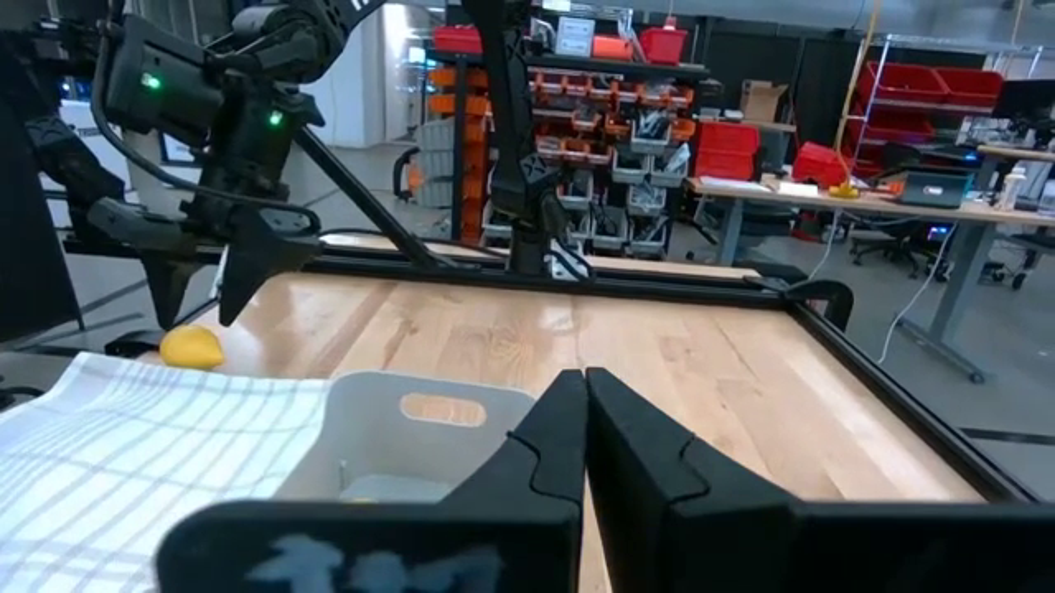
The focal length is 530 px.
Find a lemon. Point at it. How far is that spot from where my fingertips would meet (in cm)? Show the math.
Where the fingertips would meet: pixel (581, 388), depth ≈ 10.9 cm
Lemon: pixel (192, 351), depth ≈ 46.0 cm
Ahead = object depth - fingertip depth = 46.0 - 10.9 = 35.1 cm
Right of the fingertips ≈ -30.6 cm
Down from the fingertips ≈ 2.8 cm
Distance = √(ahead² + right² + down²) = √(35.1² + (-30.6)² + 2.8²) = 46.6 cm
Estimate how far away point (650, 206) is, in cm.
221.5
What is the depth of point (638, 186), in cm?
222.1
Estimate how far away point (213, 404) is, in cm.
41.7
